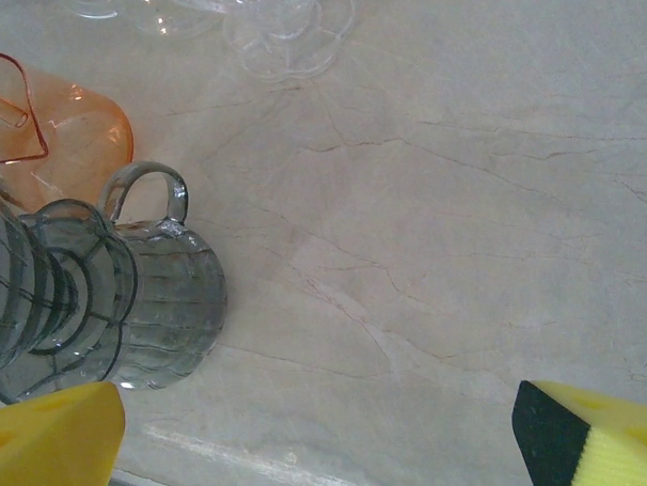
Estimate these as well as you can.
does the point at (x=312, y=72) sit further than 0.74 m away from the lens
no
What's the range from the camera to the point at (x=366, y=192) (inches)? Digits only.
10.9
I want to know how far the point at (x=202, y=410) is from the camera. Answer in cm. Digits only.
26.9
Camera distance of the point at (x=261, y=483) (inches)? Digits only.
10.0
